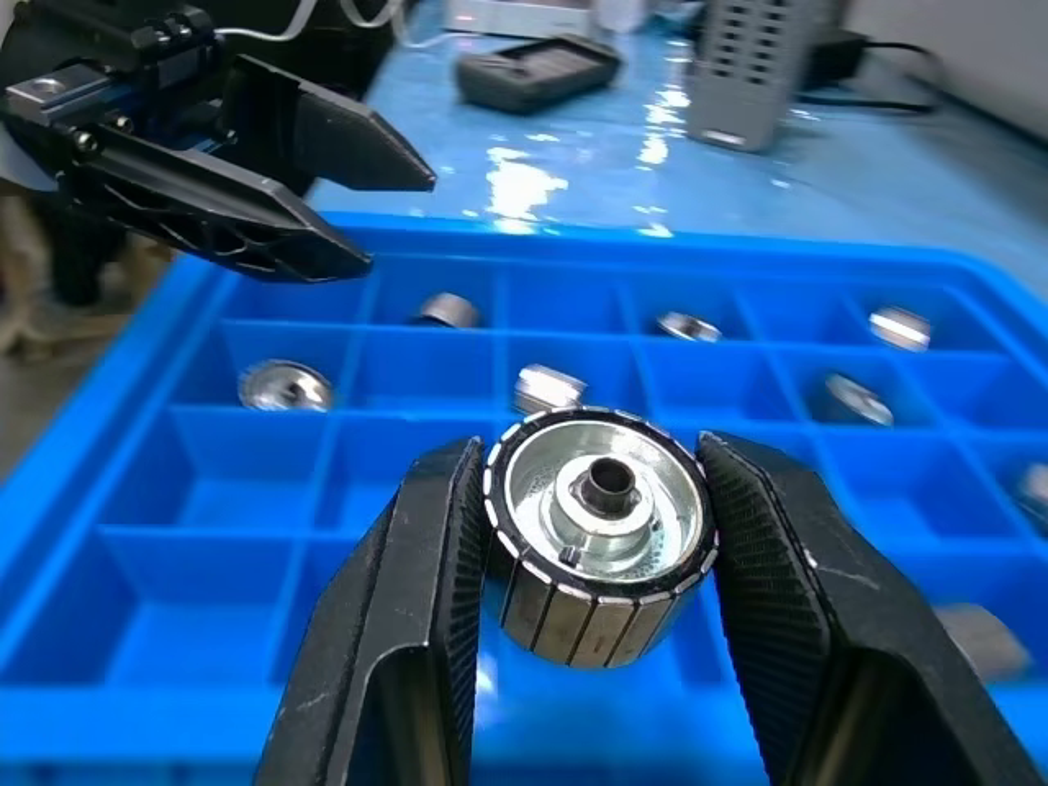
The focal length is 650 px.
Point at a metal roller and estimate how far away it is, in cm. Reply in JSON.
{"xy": [595, 495], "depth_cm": 8.5}
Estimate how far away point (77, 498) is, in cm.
17.2
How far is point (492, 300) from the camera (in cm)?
29.4
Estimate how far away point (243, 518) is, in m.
0.217
